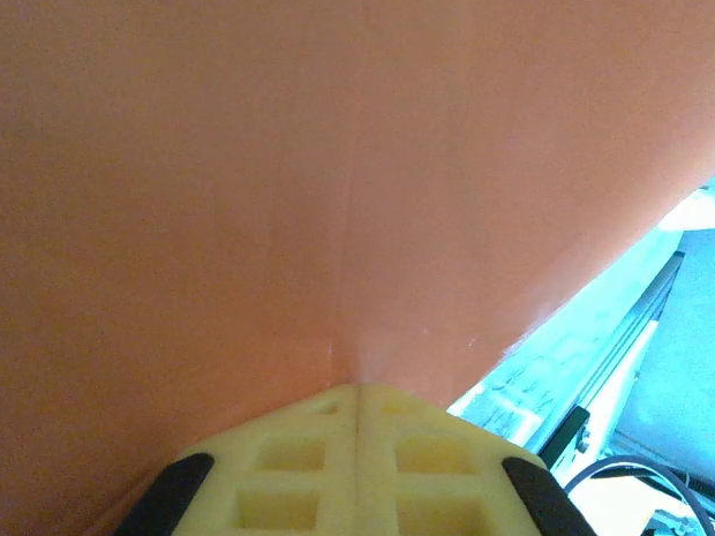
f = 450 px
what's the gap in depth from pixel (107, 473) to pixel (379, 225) by 2.1cm
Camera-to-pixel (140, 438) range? 6.3cm from the camera.
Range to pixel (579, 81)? 11.3cm or so.
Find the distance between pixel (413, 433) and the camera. I'd estimate 7.2cm.
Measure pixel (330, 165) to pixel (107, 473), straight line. Straight line: 5.5cm.
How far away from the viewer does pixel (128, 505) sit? Estimated at 6.7cm.
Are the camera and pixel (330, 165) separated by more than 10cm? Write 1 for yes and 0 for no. 0
